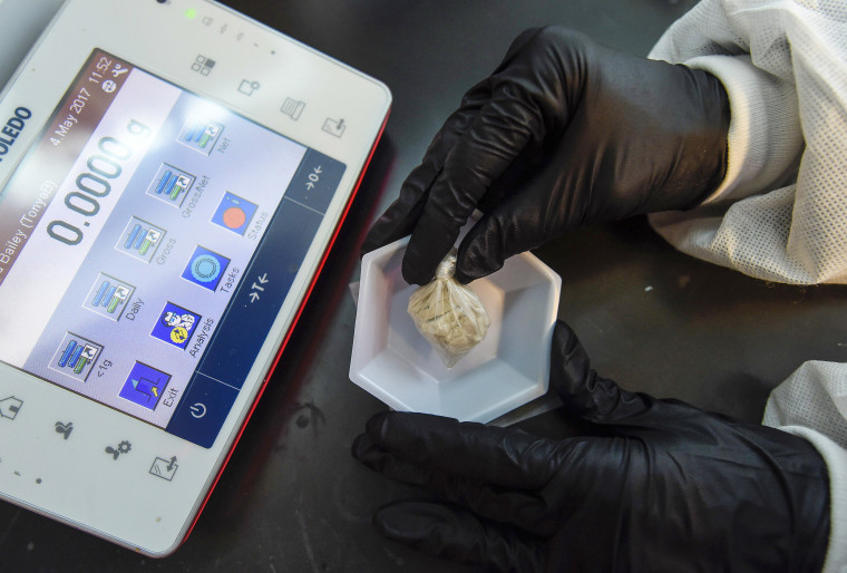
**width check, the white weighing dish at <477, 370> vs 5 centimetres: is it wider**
yes

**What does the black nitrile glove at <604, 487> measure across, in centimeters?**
around 9.8 centimetres

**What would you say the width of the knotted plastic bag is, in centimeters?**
around 2.8 centimetres

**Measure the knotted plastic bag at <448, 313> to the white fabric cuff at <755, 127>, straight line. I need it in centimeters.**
around 14.1 centimetres

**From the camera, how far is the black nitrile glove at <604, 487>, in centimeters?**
around 23.6 centimetres

